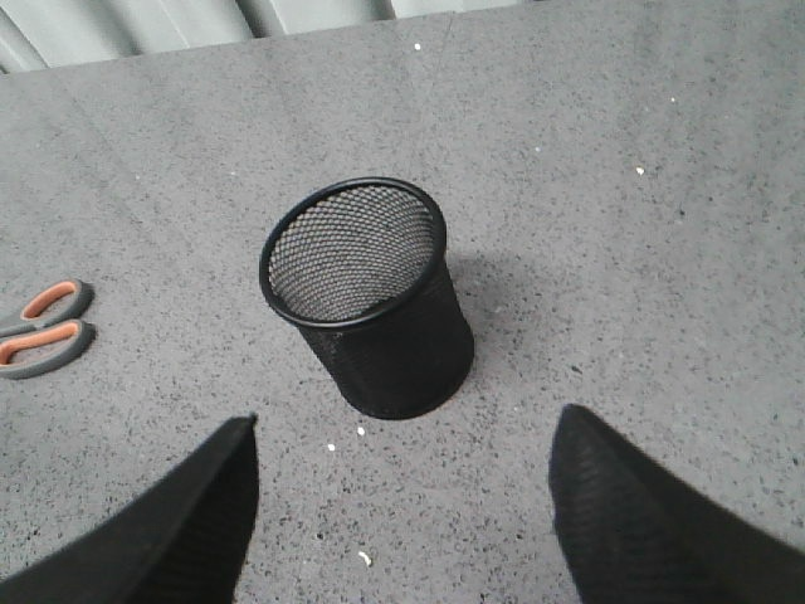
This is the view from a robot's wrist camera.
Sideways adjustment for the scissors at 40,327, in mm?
left by 256
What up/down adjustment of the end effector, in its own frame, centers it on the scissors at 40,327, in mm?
down by 110
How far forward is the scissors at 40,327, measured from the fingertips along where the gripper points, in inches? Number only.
12.1
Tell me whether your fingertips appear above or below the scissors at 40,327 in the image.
below
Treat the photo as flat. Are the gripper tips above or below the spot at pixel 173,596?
above
